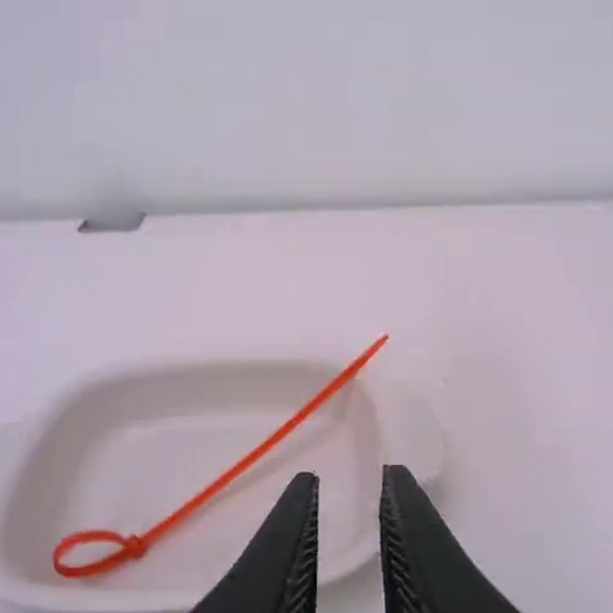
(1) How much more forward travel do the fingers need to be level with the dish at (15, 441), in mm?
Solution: 131mm
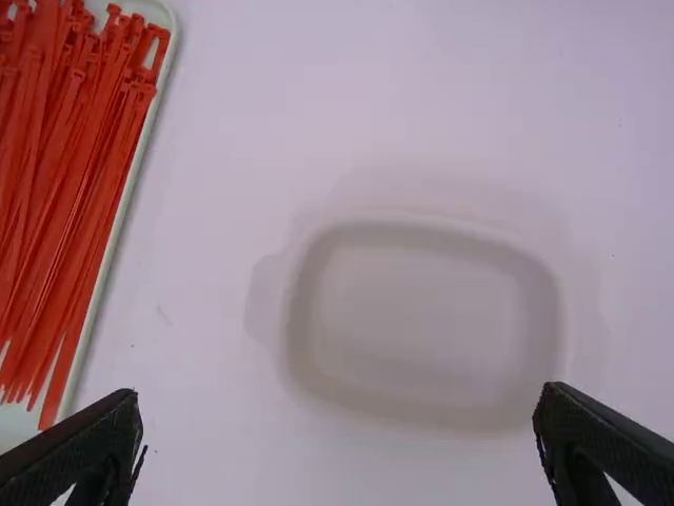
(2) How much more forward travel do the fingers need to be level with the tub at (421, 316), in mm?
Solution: 191mm
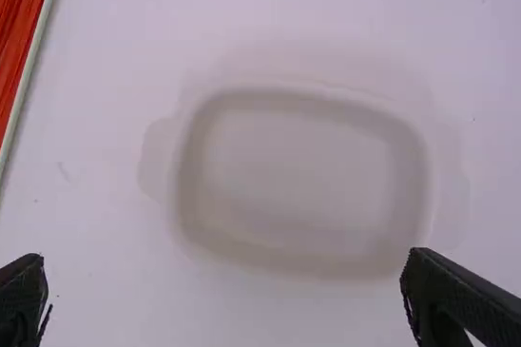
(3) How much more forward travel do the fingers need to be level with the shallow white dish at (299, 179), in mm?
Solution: 193mm
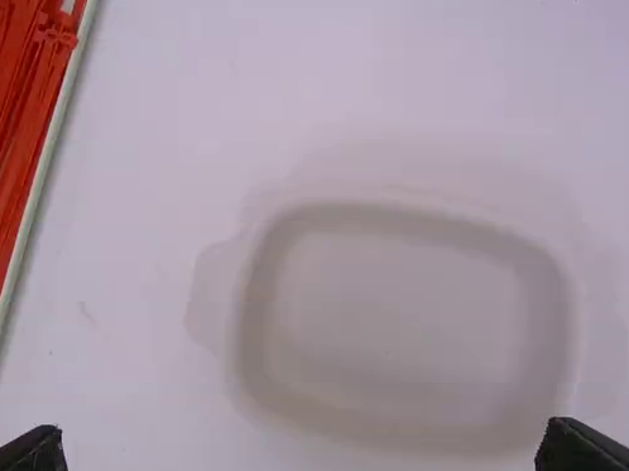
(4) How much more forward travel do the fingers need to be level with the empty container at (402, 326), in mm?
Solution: 193mm
